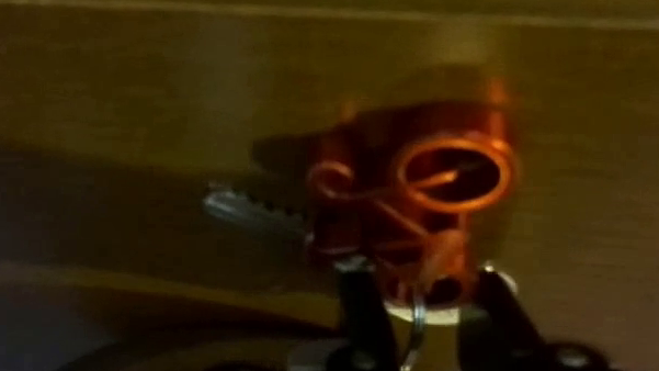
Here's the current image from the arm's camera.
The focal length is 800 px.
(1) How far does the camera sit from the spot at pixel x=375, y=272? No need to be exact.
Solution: 160 millimetres
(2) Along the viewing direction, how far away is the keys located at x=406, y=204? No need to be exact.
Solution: 139 millimetres
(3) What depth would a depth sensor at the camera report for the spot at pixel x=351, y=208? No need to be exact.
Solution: 145 millimetres
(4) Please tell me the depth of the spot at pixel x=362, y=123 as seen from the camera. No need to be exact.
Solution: 129 millimetres
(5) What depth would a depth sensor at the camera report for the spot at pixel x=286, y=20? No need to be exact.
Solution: 110 millimetres
